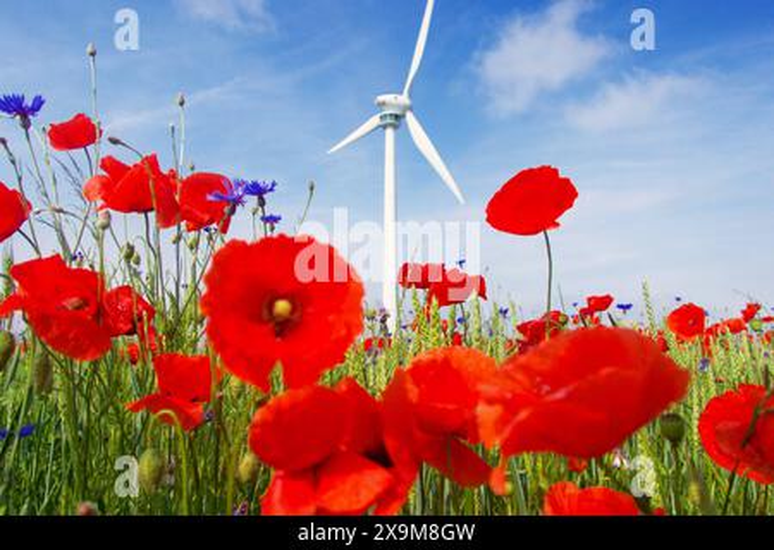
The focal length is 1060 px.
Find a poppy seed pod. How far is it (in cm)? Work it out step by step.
Position in the image: (150, 470)
Endpoints: (148, 492), (152, 449)
Size in the image = √((152 − 148)² + (492 − 449)²) = 43 px
Actual size ≈ 1.9 cm
Distance from the camera = focal length × actual size / size in the image = 1060 × 1.9 / 43 = 46.8 cm
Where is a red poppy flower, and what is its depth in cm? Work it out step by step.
Position in the image: (578, 394)
Endpoints: (479, 421), (687, 372)
Size in the image = √((687 − 479)² + (421 − 372)²) = 214 px
Actual size ≈ 7.0 cm
Distance from the camera = focal length × actual size / size in the image = 1060 × 7.0 / 214 = 34.7 cm
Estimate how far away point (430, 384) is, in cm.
39.0
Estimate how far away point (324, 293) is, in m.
0.409
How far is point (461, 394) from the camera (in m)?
0.391
